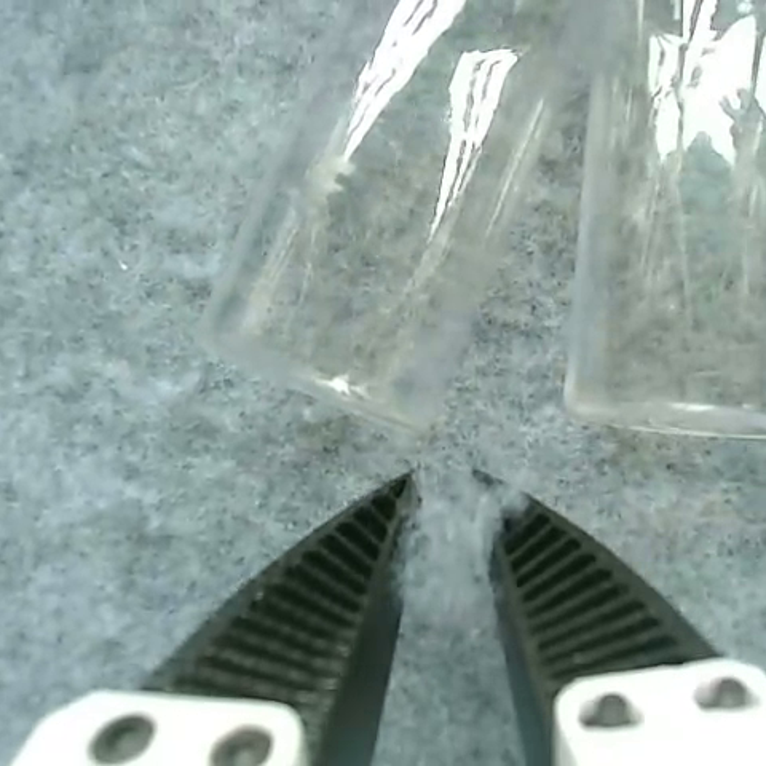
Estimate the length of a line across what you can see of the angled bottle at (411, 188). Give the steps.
Physical size ≈ 4.8 cm
Edges: (285, 138), (504, 226)
Size in the image = √((504 - 285)² + (226 - 138)²) = 236 px
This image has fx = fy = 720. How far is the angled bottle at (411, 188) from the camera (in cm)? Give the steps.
Distance from the camera = focal length · physical size / size in the image = 720 · 4.8 / 236 = 14.6 cm
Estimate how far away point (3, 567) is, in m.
0.14
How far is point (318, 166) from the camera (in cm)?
14.5
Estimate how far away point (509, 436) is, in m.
0.14
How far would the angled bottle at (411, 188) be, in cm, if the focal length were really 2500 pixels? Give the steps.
Distance from the camera = focal length · physical size / size in the image = 2500 · 4.8 / 236 = 50.8 cm
